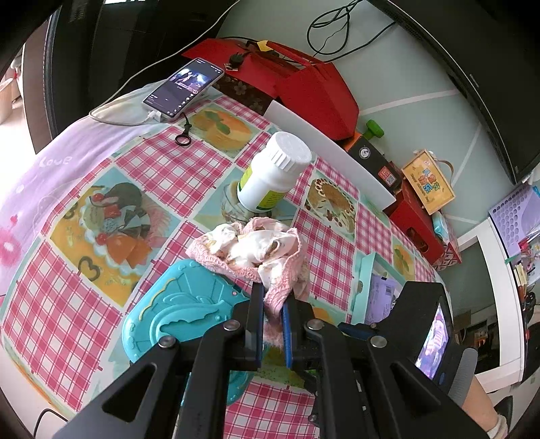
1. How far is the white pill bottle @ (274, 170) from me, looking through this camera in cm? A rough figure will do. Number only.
21
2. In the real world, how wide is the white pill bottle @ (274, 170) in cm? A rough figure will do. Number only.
6
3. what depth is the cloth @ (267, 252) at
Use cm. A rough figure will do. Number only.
12
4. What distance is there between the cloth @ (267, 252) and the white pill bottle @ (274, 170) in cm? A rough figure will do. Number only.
12
